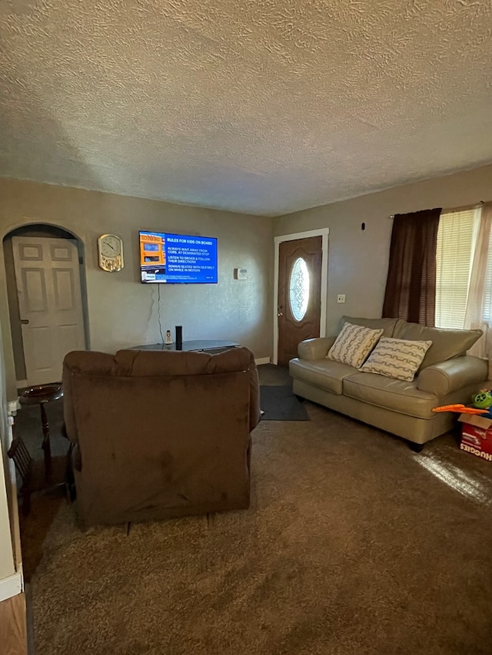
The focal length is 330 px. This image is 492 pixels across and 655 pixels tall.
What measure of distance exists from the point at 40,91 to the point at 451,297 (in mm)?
3762

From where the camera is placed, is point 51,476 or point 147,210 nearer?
point 51,476

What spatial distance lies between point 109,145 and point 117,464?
232 cm

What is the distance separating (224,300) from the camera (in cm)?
502

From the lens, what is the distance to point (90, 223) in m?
3.89

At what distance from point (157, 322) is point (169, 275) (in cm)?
67

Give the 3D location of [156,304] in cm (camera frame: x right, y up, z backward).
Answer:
(-121, 31, -442)

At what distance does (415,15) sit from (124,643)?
270cm

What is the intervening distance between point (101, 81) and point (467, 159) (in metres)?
2.94

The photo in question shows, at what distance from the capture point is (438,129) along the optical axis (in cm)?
229

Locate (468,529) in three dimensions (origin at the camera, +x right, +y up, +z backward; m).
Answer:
(1.24, -1.13, -1.83)

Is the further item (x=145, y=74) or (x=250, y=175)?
(x=250, y=175)

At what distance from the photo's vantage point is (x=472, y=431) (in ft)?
8.59

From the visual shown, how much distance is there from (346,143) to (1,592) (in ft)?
10.9

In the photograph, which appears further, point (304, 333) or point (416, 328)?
point (304, 333)

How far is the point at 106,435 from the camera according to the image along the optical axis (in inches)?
65.9

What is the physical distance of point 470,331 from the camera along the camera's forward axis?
2.98 meters

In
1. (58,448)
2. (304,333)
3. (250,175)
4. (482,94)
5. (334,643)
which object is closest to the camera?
(334,643)

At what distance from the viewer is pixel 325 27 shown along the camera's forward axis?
4.47 ft

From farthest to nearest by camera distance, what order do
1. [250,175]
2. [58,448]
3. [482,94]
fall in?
[250,175] > [58,448] > [482,94]

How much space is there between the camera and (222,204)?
14.8 feet

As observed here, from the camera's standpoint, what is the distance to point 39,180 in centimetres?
351

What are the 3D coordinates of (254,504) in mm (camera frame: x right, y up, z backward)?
(55, -1103, -2043)
